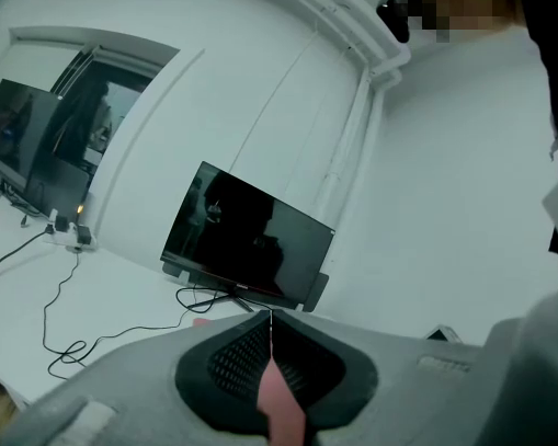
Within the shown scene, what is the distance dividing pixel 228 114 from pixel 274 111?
264 mm

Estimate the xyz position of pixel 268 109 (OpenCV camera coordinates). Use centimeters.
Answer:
(-5.7, -63.7, 82.4)

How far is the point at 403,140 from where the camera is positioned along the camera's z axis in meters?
1.104

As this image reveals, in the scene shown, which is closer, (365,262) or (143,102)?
(143,102)

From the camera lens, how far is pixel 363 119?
1.139 m

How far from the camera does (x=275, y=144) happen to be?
0.862 metres

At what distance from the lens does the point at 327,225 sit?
1.029 meters

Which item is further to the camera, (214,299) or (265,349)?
(214,299)

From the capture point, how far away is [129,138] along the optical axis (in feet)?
1.779

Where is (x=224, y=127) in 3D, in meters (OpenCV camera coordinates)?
(-0.269, -0.477, 0.739)

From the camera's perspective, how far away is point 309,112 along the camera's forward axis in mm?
936

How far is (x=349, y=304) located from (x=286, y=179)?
89.7 cm

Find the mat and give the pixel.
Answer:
[282, 404]

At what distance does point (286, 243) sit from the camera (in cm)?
65.9

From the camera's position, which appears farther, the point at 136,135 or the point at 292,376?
the point at 136,135

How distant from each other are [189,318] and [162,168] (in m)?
0.635

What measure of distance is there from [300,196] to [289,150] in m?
0.270

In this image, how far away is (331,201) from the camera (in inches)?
37.77
